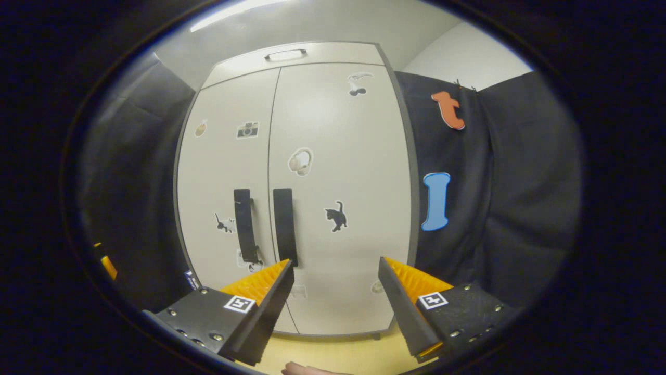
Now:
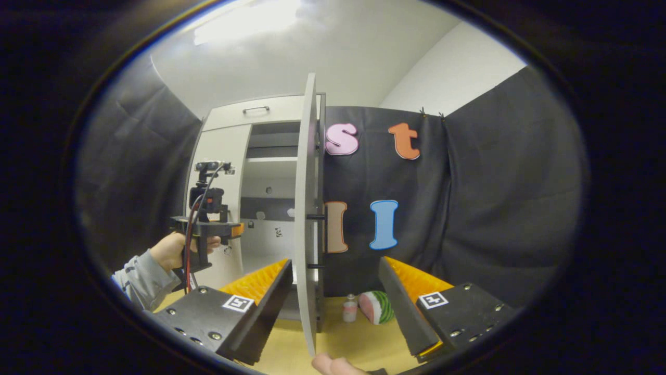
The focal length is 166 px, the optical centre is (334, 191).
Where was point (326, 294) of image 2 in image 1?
hidden
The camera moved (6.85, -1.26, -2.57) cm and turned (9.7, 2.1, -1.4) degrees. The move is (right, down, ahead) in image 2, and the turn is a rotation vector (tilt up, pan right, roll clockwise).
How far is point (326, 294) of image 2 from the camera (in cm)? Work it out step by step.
Match in image 1: hidden, so can't triangulate
Depth by eye ~ 49.5 cm
